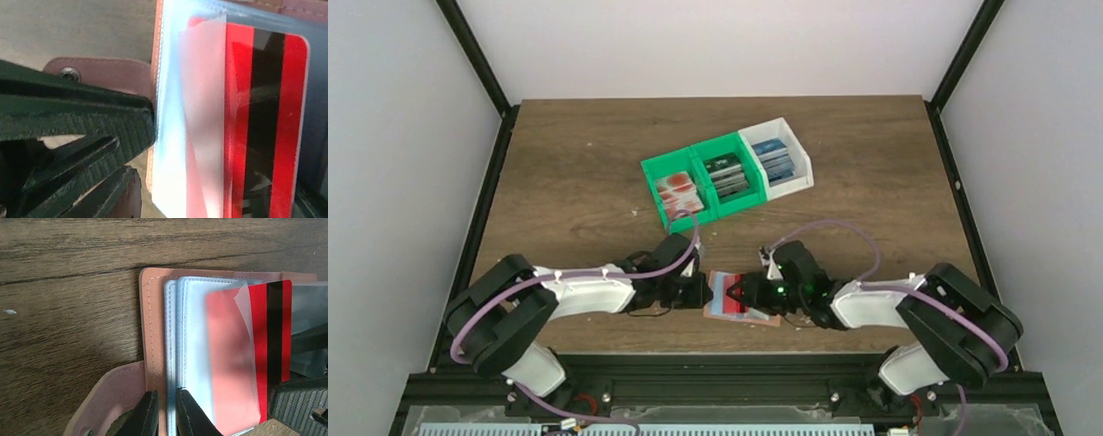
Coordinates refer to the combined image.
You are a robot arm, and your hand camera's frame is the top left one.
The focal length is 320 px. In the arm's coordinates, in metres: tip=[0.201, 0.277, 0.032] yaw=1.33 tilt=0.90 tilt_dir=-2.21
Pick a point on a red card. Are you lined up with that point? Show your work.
Red card: pixel (265, 120)
Going straight down, the gripper lands at: (214, 183)
Gap right in the image ~ 0.018 m
Gap up in the image ~ 0.023 m
Image right, in the arm's axes = (cos(yaw), sin(yaw)) = (cos(1.33), sin(1.33)) = (0.238, 0.971)
Image up, in the arm's axes = (-sin(yaw), cos(yaw)) = (-0.971, 0.238)
Move = gap right * image right + gap up * image up = 0.018 * (0.238, 0.971) + 0.023 * (-0.971, 0.238) = (-0.018, 0.023) m
Goal = tip + move = (0.201, 0.277) + (-0.018, 0.023) = (0.183, 0.300) m
Distance to move = sqrt((-0.018)**2 + 0.023**2) = 0.029 m
Lined up (within 0.02 m)? 0.029 >= 0.02, so no
